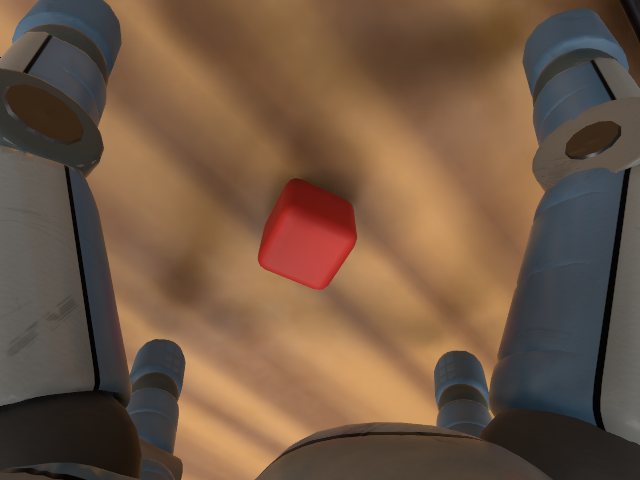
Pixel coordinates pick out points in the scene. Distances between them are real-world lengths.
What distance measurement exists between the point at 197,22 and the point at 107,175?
7.0cm

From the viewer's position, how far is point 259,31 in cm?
14.1

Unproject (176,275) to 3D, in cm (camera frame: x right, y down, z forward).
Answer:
(-6.6, 1.6, 19.7)

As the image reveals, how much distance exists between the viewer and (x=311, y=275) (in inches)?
6.24

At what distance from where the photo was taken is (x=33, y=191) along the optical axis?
0.200 feet

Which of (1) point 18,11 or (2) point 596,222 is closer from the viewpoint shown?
(2) point 596,222

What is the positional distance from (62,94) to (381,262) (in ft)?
0.462

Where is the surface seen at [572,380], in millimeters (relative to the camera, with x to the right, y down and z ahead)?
(29, 16, 50)

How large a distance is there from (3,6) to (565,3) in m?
0.180

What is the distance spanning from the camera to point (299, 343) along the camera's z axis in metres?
0.220

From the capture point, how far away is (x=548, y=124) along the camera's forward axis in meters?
0.087

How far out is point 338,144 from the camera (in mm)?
162

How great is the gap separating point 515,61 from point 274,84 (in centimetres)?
8.3

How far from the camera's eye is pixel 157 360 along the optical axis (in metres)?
0.174

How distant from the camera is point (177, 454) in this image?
27.6cm

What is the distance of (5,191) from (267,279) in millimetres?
142

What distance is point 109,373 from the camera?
0.177ft

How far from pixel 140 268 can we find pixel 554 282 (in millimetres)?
178

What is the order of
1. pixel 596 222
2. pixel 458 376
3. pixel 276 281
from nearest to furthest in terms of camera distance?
pixel 596 222 < pixel 458 376 < pixel 276 281

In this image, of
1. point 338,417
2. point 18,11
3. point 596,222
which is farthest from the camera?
point 338,417

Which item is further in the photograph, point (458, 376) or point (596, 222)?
point (458, 376)

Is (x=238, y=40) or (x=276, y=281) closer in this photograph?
(x=238, y=40)

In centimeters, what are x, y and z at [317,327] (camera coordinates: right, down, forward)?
(-0.1, 4.4, 21.4)
